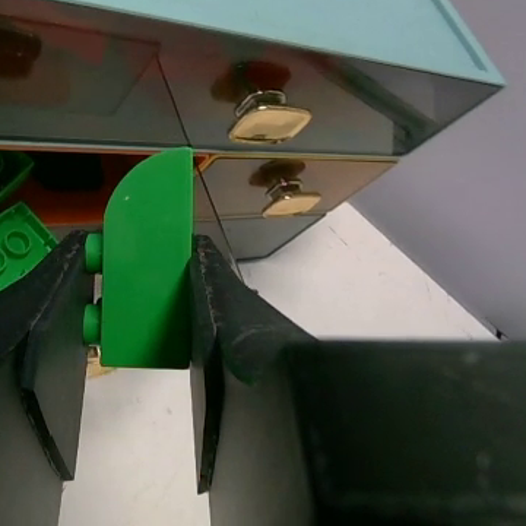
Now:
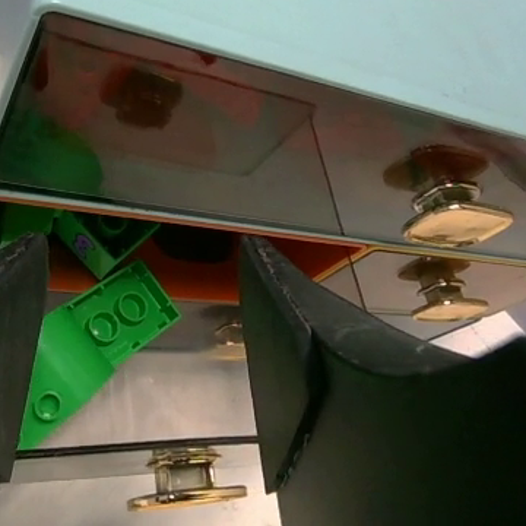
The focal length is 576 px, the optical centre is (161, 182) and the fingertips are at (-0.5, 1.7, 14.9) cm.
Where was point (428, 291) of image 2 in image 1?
[272, 191]
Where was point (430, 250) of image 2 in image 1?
[264, 153]
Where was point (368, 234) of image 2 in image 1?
[210, 144]
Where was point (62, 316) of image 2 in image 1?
out of view
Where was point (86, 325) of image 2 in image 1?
out of view
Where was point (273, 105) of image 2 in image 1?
[123, 47]
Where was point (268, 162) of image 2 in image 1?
[127, 100]
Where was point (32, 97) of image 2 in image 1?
out of view
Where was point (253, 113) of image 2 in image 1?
[106, 55]
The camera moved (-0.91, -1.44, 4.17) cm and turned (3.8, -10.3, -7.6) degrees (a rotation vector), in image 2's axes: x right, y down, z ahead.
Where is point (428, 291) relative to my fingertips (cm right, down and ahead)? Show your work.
Match in image 1: (272, 191)
Lens distortion: small
With the camera's turn undone = (272, 191) rotated by (-3.8, 10.3, 7.6) degrees = (380, 253)
Parallax in x = 380 - 428 = -48 px
Pixels from centre = 380 - 161 = 219 px
Depth = (focal length * move right - pixels from centre * move ahead) / parallax = (576 * (-0.91) - 219 * 4.17) / (-48) = (-524.16 - 913.23) / (-48) = -1437.39 / (-48) = 29.9 cm
Right of the camera = (x - centre x) * depth / focal length = (428 - 161) * 29.9 / 576 = 13.9 cm
Down from the camera = (y - centre y) * depth / focal length = (291 - 182) * 29.9 / 576 = 5.7 cm
From the fingertips = (right, down, depth) - fingertips = (13.9, 5.7, 29.9) - (-0.5, 1.7, 14.9) = (14.4, 4.0, 15.0) cm
Between the fingers? no
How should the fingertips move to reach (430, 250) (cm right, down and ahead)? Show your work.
Match in image 1: (264, 153)
Lens distortion: small
With the camera's turn undone = (264, 153) rotated by (-3.8, 10.3, 7.6) degrees = (376, 212)
Parallax in x = 376 - 430 = -54 px
Pixels from centre = 376 - 161 = 215 px
Depth = (focal length * move right - pixels from centre * move ahead) / parallax = (576 * (-0.91) - 215 * 4.17) / (-54) = (-524.16 - 896.55) / (-54) = -1420.71 / (-54) = 26.3 cm
Right of the camera = (x - centre x) * depth / focal length = (430 - 161) * 26.3 / 576 = 12.3 cm
Down from the camera = (y - centre y) * depth / focal length = (250 - 182) * 26.3 / 576 = 3.1 cm
From the fingertips = (right, down, depth) - fingertips = (12.3, 3.1, 26.3) - (-0.5, 1.7, 14.9) = (12.8, 1.4, 11.4) cm
Between the fingers? no
